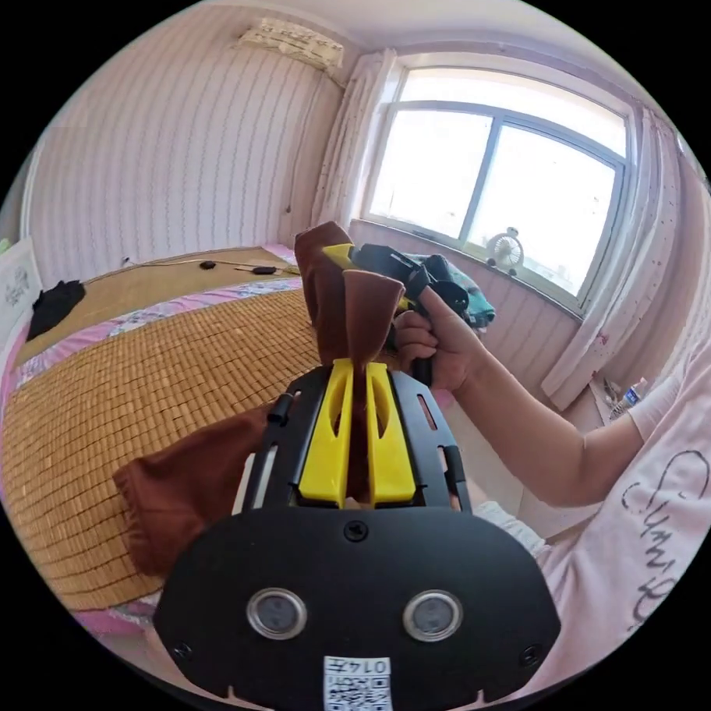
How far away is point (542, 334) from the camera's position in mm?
1135

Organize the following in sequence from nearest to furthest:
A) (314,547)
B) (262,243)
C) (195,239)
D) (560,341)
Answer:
1. (314,547)
2. (560,341)
3. (195,239)
4. (262,243)

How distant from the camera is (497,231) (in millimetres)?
1221

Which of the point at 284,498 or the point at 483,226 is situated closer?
the point at 284,498

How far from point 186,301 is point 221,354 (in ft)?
1.522

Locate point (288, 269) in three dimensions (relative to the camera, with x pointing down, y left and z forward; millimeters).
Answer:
(-565, 441, 1344)

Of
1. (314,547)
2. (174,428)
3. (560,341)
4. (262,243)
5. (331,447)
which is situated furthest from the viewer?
(262,243)

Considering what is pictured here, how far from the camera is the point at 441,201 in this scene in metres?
1.402

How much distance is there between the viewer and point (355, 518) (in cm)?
4.8

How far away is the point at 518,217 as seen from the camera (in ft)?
3.532

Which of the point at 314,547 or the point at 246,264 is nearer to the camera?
the point at 314,547

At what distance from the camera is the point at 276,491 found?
0.191 feet

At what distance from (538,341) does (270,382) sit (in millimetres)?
1600

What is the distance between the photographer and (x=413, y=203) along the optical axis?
1.564 meters

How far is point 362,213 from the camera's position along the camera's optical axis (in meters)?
1.890

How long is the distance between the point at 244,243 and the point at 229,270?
74.2cm

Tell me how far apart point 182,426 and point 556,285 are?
1.946 m

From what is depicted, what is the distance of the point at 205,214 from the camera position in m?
1.286

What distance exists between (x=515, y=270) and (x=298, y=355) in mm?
1485

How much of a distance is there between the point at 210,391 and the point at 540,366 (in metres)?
1.807

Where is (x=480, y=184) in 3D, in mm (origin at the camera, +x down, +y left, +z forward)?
(-1244, -887, 1130)

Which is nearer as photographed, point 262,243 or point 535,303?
point 535,303

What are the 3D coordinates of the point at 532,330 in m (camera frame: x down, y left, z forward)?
(-0.177, -1.193, 1.183)
